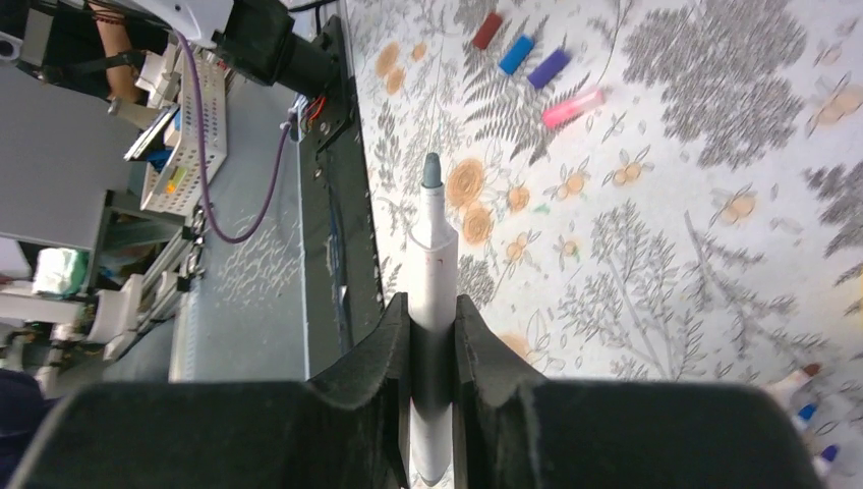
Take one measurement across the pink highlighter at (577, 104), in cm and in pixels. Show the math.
Physical size ~ 4.1 cm
Edges: (544, 121), (602, 92)
Size in pixels = sqrt((602 - 544)**2 + (121 - 92)**2) = 65 px
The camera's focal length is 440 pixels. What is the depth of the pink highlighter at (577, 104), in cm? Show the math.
Depth = focal length * physical size / size in pixels = 440 * 4.1 / 65 = 27.8 cm
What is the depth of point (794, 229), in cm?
20.0
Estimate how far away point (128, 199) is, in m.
2.117
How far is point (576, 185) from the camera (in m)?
0.285
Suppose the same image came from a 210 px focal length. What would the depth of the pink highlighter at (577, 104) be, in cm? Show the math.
Depth = focal length * physical size / size in pixels = 210 * 4.1 / 65 = 13.2 cm
